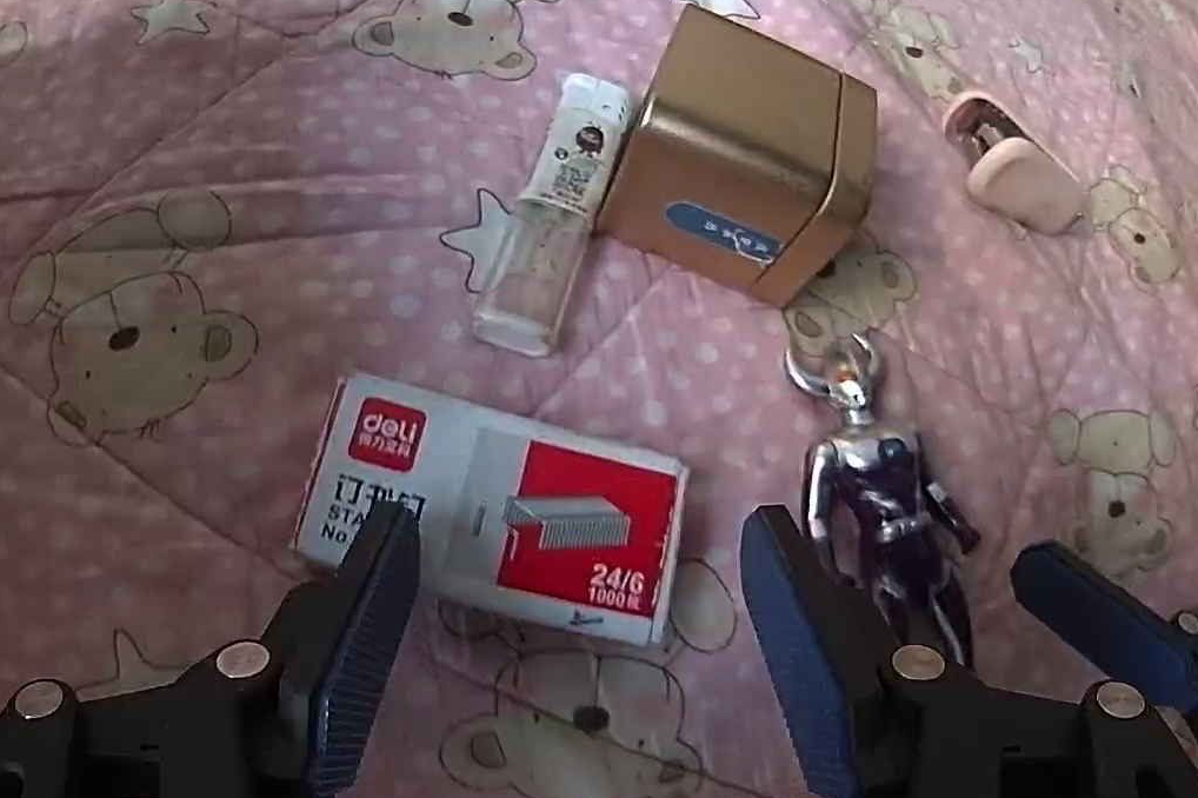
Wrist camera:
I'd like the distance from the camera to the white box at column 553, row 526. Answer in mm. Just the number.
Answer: 129
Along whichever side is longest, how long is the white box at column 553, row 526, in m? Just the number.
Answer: 0.069
